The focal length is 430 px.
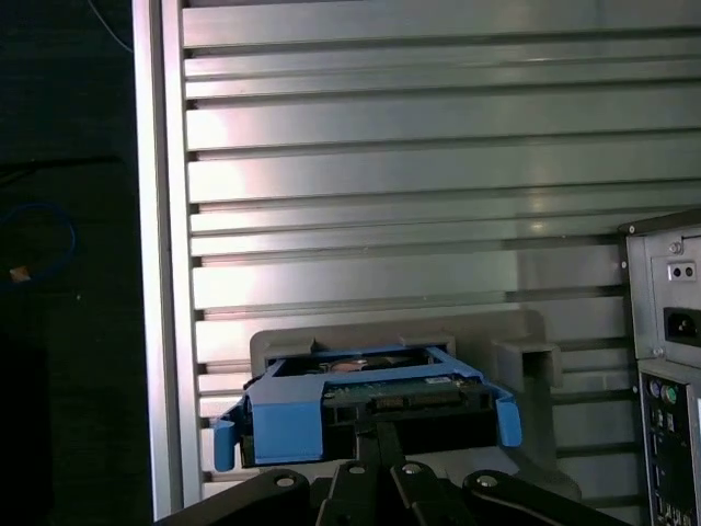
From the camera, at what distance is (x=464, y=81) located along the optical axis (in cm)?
33.2

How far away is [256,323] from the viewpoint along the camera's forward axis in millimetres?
322

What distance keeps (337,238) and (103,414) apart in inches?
42.92

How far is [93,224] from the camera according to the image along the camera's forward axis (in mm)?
1140

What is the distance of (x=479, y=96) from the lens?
13.07 inches

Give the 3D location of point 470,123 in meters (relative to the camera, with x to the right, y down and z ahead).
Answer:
(0.092, -0.111, 0.331)

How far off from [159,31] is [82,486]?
3.957ft

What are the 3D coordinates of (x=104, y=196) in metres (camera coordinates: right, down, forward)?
(-0.656, -0.191, 1.143)

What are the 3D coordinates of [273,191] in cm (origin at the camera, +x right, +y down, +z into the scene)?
(-5.8, -5.8, 32.6)

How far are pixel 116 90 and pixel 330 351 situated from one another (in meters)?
1.181

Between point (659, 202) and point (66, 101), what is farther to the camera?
point (66, 101)

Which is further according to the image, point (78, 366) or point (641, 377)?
point (78, 366)

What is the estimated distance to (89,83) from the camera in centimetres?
115.9

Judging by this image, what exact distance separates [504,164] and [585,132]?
0.070 meters

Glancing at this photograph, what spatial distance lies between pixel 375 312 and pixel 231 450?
0.181m

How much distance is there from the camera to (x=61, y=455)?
110.8 cm

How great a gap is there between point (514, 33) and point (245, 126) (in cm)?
22.0

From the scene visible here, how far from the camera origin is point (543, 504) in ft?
0.309

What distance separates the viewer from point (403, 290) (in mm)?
326

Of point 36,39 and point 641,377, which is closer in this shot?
point 641,377

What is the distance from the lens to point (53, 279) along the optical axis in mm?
1133
